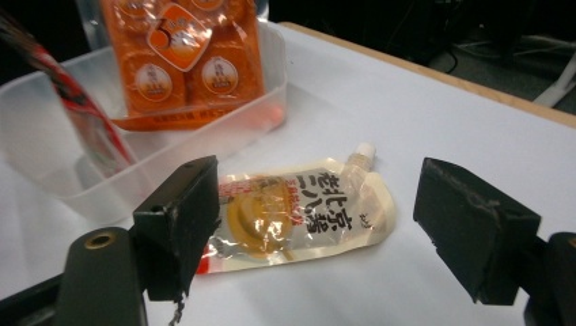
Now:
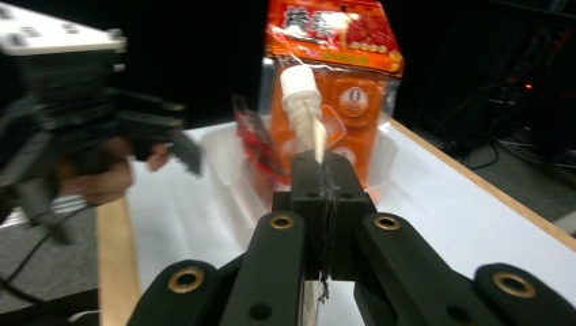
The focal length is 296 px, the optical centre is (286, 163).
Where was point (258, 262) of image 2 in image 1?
on the gripper
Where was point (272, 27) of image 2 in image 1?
out of view
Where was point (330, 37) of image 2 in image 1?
out of view
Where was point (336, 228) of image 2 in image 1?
moved
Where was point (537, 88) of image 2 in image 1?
out of view
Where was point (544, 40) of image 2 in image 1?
out of view
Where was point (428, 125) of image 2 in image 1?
[379, 46]
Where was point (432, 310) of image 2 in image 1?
on the gripper
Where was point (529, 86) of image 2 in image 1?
out of view
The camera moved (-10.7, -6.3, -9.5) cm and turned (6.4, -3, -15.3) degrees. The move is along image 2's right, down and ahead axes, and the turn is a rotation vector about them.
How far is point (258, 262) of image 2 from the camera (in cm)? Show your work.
Match in image 1: it moves with the camera, so can't triangulate
Depth by eye ≈ 6.1 cm
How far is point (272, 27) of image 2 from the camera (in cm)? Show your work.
Match in image 1: out of view, so can't triangulate
Depth by eye ≈ 38.6 cm
